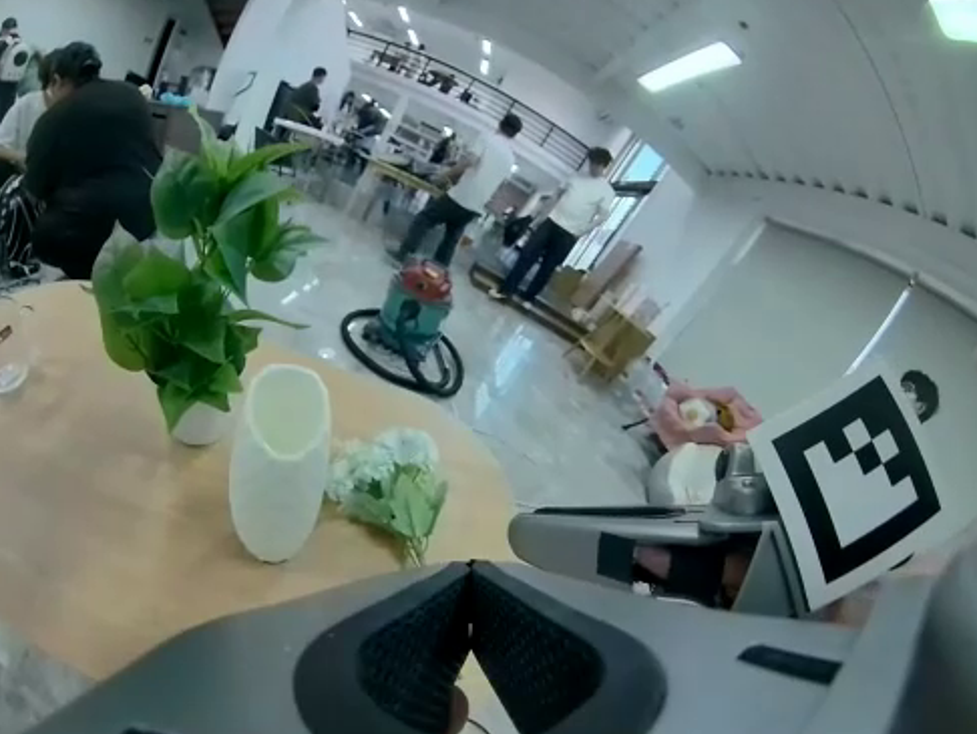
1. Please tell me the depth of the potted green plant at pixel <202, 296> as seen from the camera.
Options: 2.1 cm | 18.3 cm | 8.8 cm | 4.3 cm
18.3 cm
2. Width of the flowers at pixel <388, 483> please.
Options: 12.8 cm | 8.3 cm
12.8 cm
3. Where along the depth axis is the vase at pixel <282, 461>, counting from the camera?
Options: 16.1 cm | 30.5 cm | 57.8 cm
16.1 cm
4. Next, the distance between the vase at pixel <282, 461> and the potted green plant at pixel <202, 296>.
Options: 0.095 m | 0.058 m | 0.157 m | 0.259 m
0.157 m
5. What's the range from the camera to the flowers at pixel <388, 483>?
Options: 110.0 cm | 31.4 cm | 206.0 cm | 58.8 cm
31.4 cm
